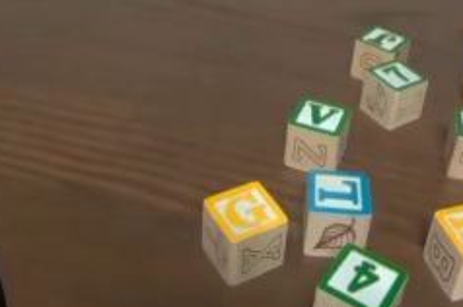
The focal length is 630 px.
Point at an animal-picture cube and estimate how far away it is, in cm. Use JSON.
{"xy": [360, 288], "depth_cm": 26.0}
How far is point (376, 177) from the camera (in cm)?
36.3
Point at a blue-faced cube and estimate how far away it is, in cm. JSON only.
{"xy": [339, 189], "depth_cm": 30.8}
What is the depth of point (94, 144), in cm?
36.5
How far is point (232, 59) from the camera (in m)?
0.46
